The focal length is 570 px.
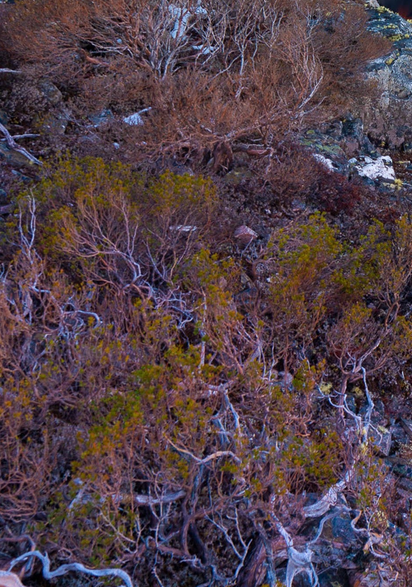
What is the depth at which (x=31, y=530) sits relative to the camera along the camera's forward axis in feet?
9.76

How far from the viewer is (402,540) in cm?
327

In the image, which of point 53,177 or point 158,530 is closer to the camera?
point 158,530

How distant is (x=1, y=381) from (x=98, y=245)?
4.64 feet

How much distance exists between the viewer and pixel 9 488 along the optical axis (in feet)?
10.3

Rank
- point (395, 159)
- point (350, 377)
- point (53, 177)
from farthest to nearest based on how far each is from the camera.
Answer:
point (395, 159) → point (53, 177) → point (350, 377)

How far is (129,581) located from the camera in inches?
105

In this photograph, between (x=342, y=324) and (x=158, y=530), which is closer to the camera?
(x=158, y=530)

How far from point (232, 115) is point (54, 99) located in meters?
2.26

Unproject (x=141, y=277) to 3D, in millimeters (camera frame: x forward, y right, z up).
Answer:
(4522, -493, 153)

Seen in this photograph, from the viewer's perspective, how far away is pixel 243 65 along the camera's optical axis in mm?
7391

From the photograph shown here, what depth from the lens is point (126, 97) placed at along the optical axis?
24.2 ft

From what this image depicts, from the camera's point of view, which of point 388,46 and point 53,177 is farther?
point 388,46

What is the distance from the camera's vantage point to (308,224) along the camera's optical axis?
4.88 m

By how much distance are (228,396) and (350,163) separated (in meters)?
5.56

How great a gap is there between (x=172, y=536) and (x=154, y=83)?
562 centimetres

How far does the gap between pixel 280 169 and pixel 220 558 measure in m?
4.29

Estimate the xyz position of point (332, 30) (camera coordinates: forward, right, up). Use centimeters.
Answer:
(1056, 255, 530)

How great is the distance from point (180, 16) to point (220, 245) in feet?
14.5

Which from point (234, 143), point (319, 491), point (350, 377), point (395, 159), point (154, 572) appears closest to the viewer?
point (154, 572)

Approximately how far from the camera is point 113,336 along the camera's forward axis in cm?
368

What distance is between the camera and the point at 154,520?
10.8 ft

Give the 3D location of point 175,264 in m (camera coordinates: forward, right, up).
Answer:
(4.33, -0.22, 0.25)
